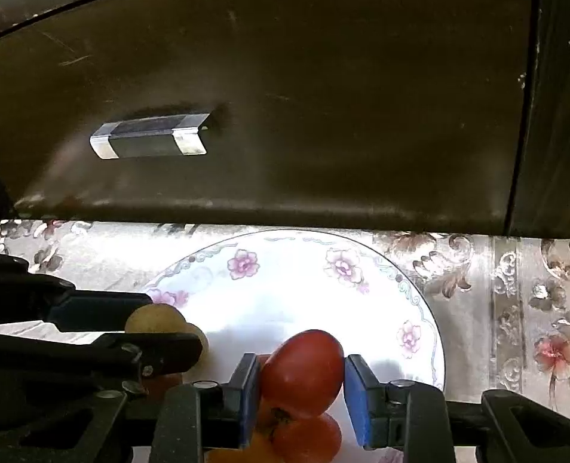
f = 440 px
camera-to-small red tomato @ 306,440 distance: 0.17 m.
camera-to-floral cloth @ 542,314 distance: 0.21 m.
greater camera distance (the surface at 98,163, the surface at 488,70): The surface at 98,163.
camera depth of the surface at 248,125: 0.26 m.
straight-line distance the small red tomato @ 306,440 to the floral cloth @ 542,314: 0.15 m.
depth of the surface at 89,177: 0.34 m.
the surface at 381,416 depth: 0.09 m.
